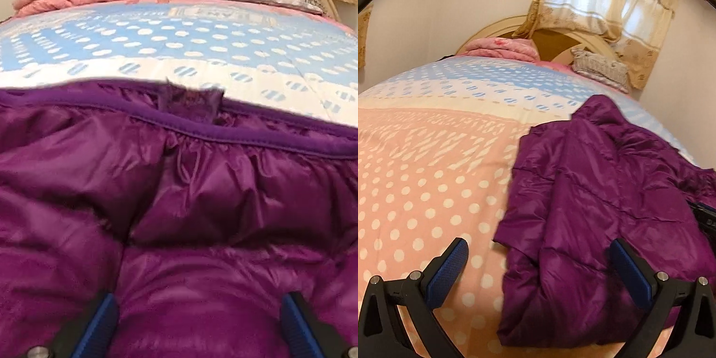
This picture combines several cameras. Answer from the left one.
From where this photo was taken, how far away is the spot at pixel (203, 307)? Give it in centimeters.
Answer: 10.4 cm from the camera.
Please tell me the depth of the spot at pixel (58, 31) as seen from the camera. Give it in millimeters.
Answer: Depth: 640 mm.
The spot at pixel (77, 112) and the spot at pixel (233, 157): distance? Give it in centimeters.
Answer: About 8.3 cm.
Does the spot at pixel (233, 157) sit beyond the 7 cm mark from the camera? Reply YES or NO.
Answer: YES
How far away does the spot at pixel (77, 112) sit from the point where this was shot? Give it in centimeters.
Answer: I'd say 14.5 cm.
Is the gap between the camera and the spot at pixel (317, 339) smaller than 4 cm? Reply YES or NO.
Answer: NO
